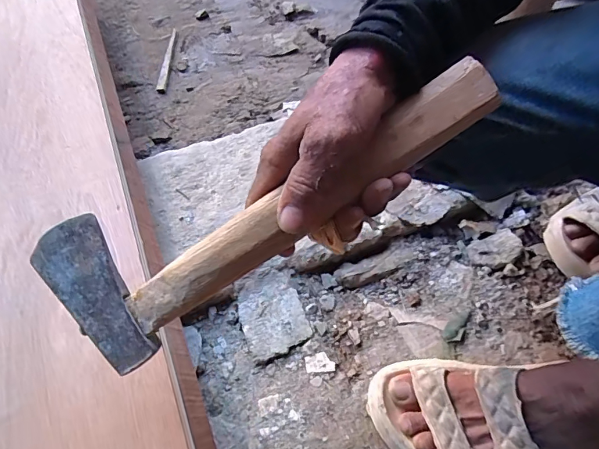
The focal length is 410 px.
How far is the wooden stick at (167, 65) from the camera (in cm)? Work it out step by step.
Opposite edges: (175, 28), (159, 93)
Physical span ≈ 13.6 cm
Apparent span = √((175 - 159)² + (93 - 28)²) = 67 px
Distance = focal length × physical span / apparent span = 410 × 13.6 / 67 = 83.2 cm
